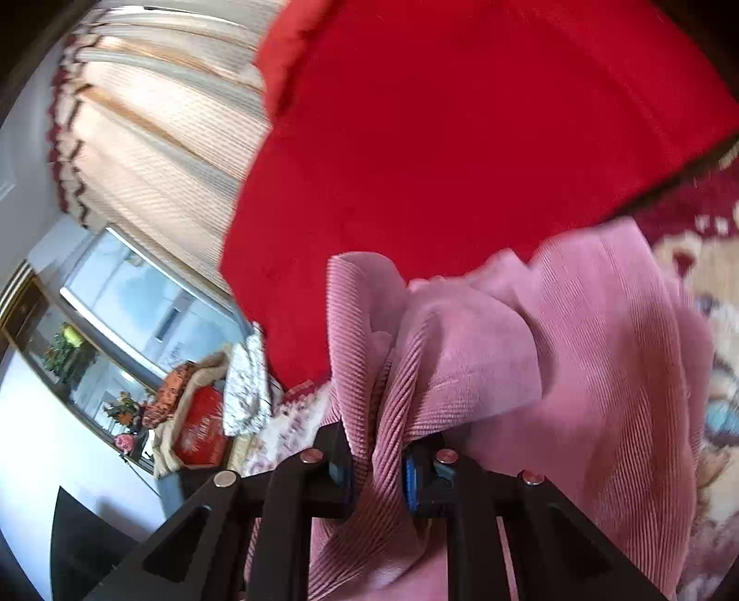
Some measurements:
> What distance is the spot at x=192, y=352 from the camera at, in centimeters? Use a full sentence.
The spot at x=192, y=352 has a depth from the camera of 118.4 cm.
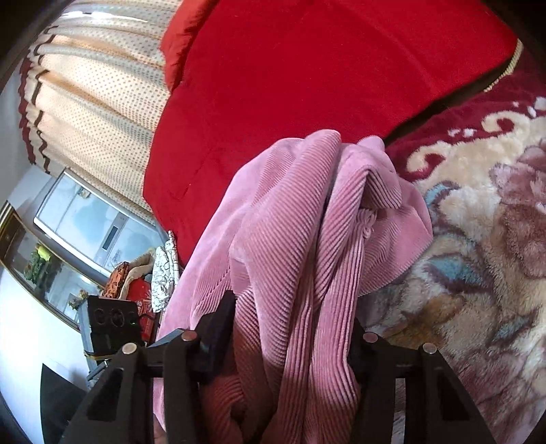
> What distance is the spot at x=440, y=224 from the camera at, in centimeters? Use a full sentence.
The spot at x=440, y=224 has a depth from the camera of 12.0 cm.
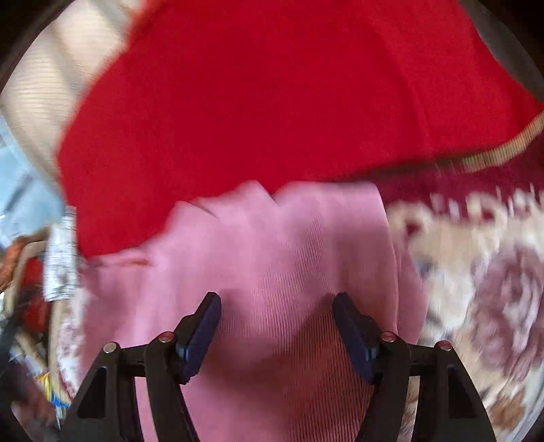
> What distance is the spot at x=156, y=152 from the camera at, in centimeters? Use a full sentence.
The spot at x=156, y=152 has a depth from the camera of 30.7 cm.
